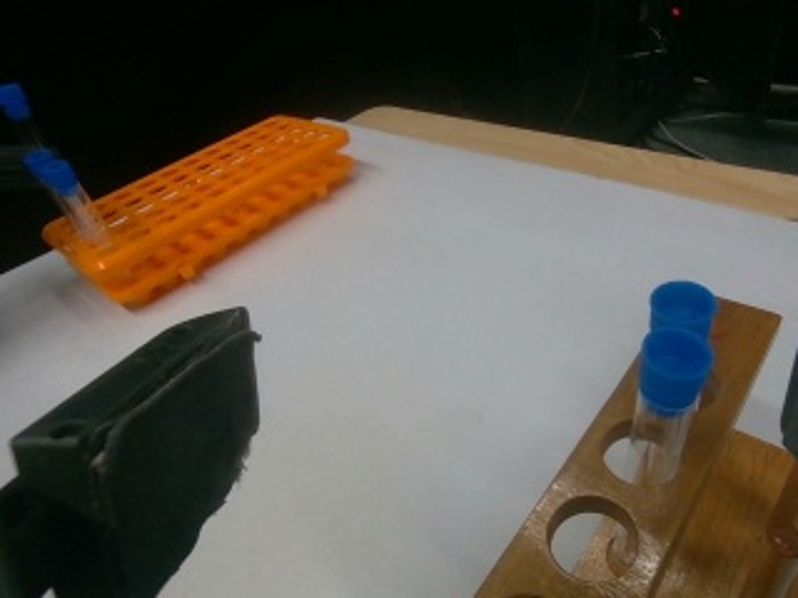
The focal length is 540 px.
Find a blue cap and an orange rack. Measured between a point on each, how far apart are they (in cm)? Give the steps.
Blue cap: pixel (679, 352), depth ≈ 13.1 cm
Orange rack: pixel (208, 203), depth ≈ 42.4 cm
Offset in the image plane ≈ 26.7 cm
Depth offset = 42.4 − 13.1 = 29.3 cm
Total distance = √(offset in the image plane² + depth offset²) = √(26.7² + 29.3²) = 39.6 cm
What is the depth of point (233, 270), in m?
0.431
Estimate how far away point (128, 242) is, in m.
0.395
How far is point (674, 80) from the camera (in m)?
1.891
